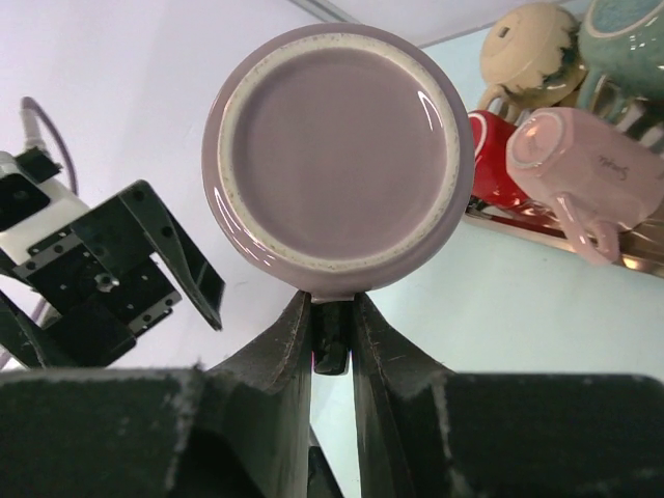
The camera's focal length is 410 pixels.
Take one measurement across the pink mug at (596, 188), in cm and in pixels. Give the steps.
True size ≈ 12.5 cm
Endpoints: (519, 127), (640, 222)
Size in the image = sqrt((640 - 519)^2 + (222 - 127)^2) = 154 px
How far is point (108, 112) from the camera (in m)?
0.753
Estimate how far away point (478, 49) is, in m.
0.607
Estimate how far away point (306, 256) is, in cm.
11.6
